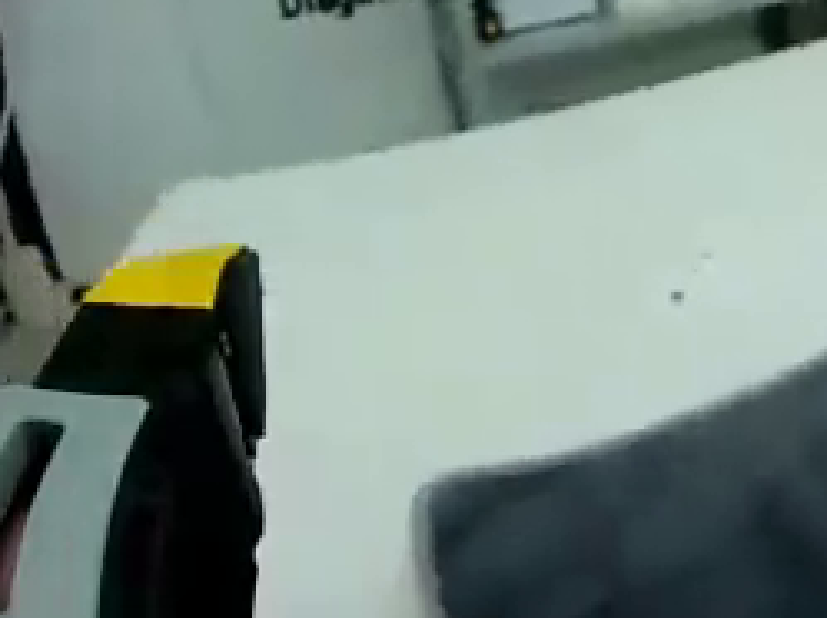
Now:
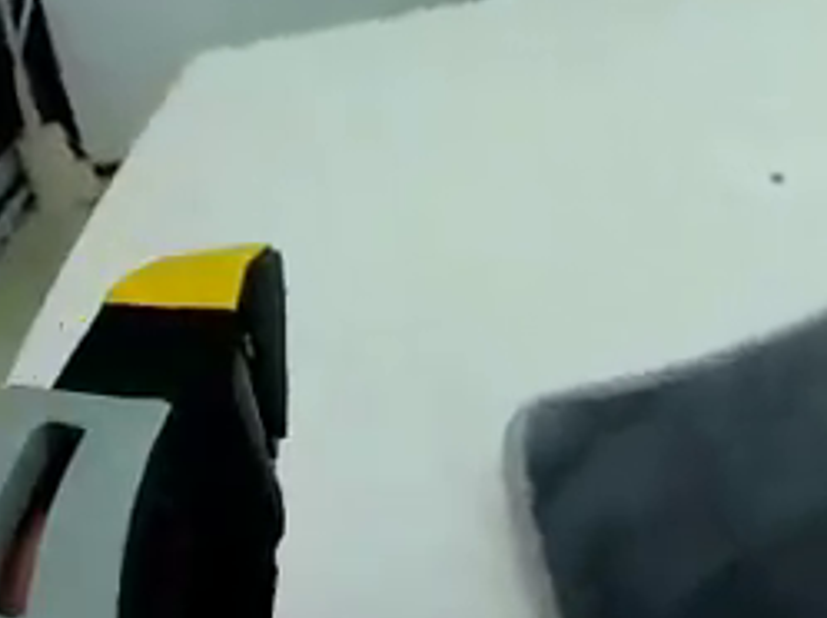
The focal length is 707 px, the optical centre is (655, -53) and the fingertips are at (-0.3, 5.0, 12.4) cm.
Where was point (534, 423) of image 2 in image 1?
[437, 495]
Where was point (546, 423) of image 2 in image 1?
[447, 495]
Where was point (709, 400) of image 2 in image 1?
[606, 475]
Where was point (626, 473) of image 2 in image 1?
[517, 534]
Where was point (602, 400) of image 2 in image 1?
[507, 476]
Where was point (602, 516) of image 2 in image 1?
[494, 567]
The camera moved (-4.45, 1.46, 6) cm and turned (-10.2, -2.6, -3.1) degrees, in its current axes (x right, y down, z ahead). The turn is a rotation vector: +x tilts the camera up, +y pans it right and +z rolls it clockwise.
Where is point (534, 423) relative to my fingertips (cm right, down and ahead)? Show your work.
Match in image 1: (437, 495)
Lens distortion: too large to triangulate
Estimated depth ≈ 22.4 cm
Right of the camera ≈ -4.7 cm
Down from the camera ≈ 18.3 cm
From the fingertips = (right, down, depth) - fingertips = (-4.7, 18.3, 22.4) - (-0.3, 5.0, 12.4) = (-4.4, 13.3, 10.0) cm
Between the fingers? no
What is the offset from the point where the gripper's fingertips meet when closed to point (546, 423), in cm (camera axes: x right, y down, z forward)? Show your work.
Match in image 1: (447, 495)
Lens distortion: too large to triangulate
Estimated depth ≈ 22.3 cm
Right of the camera ≈ -4.2 cm
Down from the camera ≈ 18.2 cm
From the fingertips = (right, down, depth) - fingertips = (-4.2, 18.2, 22.3) - (-0.3, 5.0, 12.4) = (-3.9, 13.2, 9.9) cm
Between the fingers? no
